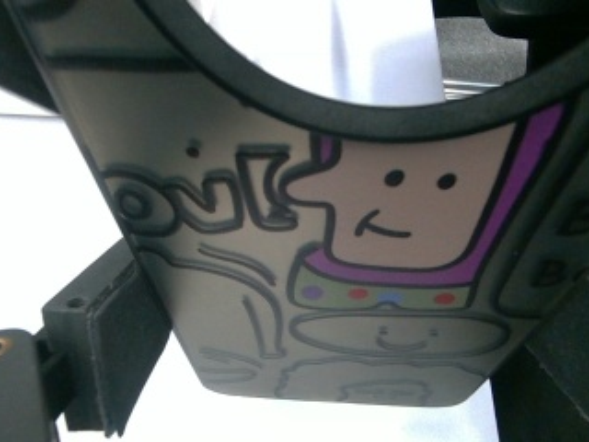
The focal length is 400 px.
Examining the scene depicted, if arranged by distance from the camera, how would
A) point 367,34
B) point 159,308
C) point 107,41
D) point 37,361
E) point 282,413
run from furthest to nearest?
point 367,34
point 282,413
point 159,308
point 37,361
point 107,41

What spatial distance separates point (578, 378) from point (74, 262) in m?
0.211

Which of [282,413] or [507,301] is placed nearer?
[507,301]

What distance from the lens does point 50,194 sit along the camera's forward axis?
0.741ft

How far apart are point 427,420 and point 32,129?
275 mm

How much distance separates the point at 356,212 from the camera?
0.054 meters

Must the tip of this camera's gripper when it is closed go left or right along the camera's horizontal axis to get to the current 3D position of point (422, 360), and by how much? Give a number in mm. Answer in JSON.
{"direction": "right", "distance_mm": 18}

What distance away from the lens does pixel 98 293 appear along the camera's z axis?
68mm

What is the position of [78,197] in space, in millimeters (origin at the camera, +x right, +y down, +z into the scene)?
(-122, -13, 225)

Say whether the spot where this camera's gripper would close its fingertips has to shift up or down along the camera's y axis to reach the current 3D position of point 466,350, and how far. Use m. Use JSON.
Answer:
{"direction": "down", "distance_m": 0.019}

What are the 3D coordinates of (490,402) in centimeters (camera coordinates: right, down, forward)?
(8.3, 7.7, 16.8)

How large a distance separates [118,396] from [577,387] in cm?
8.5

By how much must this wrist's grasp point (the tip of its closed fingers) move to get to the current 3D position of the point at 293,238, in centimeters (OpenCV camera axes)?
(-1.0, -0.5, -5.5)

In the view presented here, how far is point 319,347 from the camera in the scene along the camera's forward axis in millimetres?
84

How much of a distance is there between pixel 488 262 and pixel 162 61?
52mm

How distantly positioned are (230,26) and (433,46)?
147 millimetres

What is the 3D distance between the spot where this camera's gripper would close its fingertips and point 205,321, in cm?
4.6

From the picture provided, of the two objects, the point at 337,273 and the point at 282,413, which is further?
the point at 282,413

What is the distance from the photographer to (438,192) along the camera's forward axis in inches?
1.98

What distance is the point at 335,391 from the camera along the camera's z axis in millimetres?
101

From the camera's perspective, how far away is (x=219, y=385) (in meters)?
0.104

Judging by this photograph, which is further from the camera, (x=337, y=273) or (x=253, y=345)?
(x=253, y=345)

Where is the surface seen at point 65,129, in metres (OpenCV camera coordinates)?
(-0.144, -0.057, 0.250)

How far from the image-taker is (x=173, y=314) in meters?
0.079

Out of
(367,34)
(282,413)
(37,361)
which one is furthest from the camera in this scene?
(367,34)

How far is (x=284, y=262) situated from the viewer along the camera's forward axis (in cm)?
6.4

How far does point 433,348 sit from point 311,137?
0.193 ft
